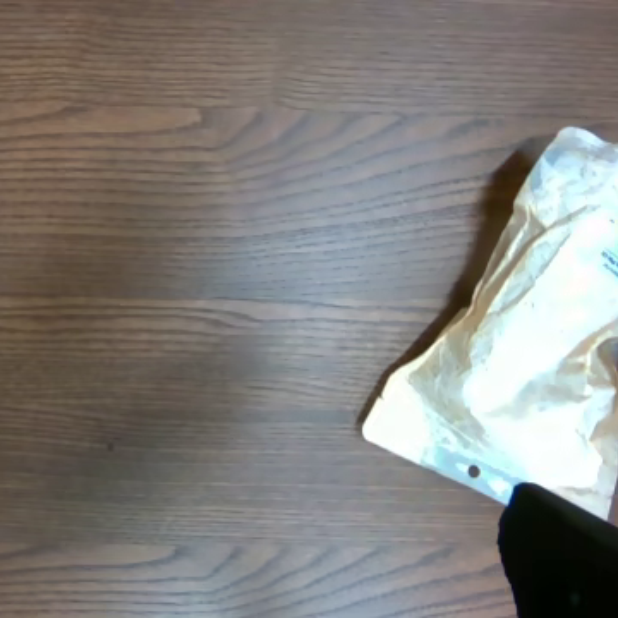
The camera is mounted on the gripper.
Q: Forward distance along the gripper's pointing direction, fingertips to the packet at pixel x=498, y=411? No need to be exact.
A: 20 cm
Q: hmm, the packet... left of my hand or right?
A: right
